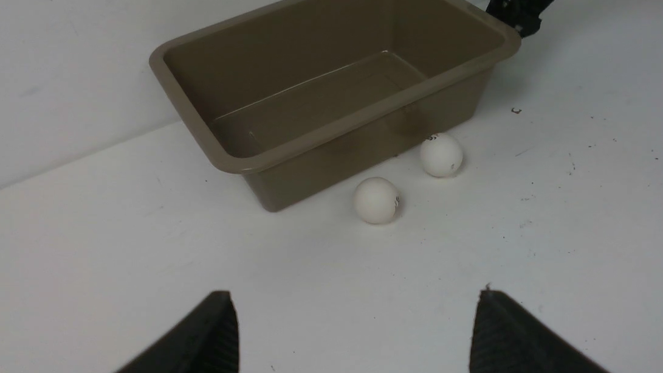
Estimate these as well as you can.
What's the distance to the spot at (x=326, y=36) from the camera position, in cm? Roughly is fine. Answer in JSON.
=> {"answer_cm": 62}
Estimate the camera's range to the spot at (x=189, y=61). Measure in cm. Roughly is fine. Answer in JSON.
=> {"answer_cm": 56}
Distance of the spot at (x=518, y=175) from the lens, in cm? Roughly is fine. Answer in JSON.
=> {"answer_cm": 51}
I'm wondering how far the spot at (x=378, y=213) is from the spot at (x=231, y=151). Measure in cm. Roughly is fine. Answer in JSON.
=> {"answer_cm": 19}
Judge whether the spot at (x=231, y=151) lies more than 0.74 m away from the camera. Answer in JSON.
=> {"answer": false}
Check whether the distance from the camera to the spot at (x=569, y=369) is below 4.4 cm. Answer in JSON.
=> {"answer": false}
